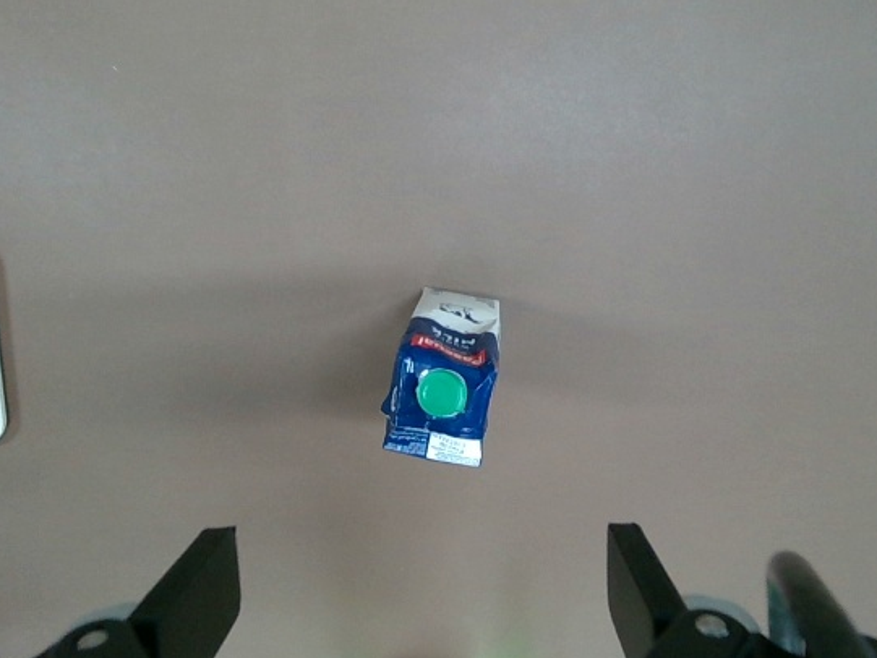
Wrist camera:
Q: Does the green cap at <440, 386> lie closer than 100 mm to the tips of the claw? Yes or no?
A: no
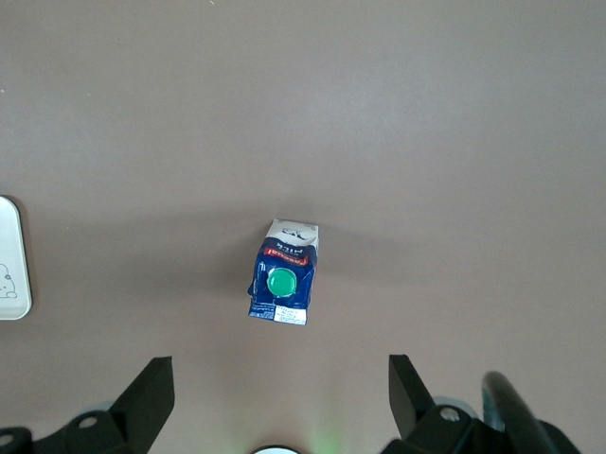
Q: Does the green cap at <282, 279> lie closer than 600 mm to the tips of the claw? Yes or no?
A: yes
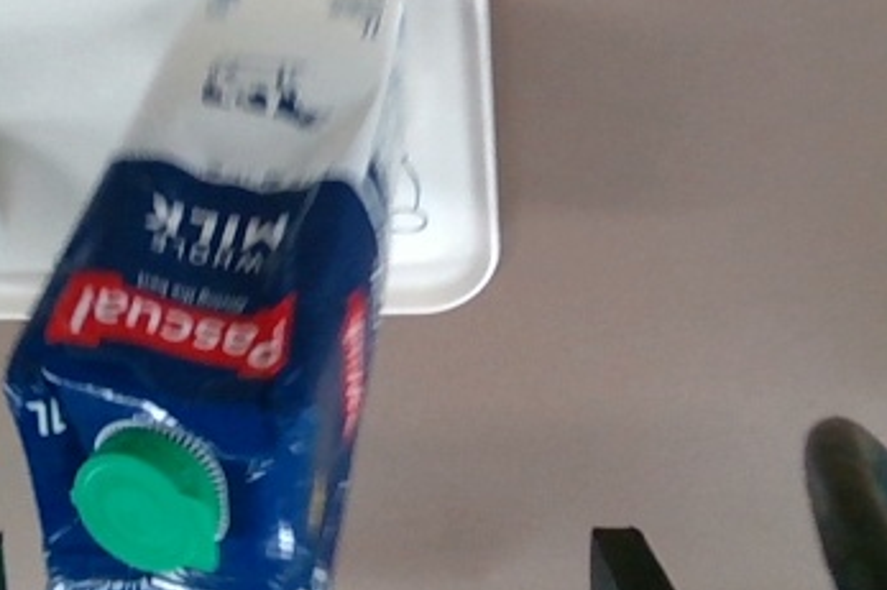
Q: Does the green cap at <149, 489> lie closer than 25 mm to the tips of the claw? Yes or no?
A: no
